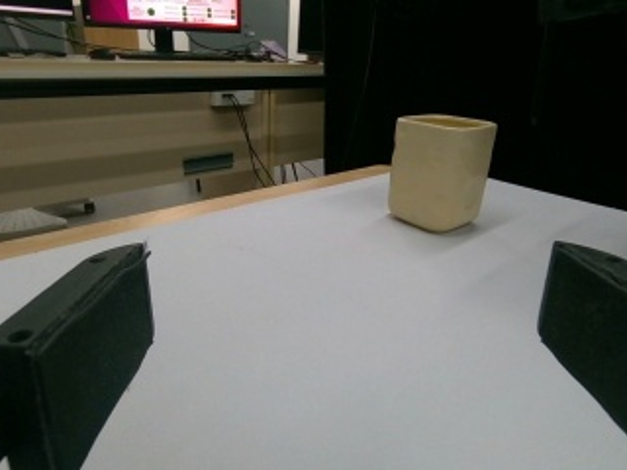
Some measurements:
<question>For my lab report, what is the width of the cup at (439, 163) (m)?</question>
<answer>0.097</answer>
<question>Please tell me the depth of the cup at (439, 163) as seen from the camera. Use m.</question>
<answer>0.409</answer>
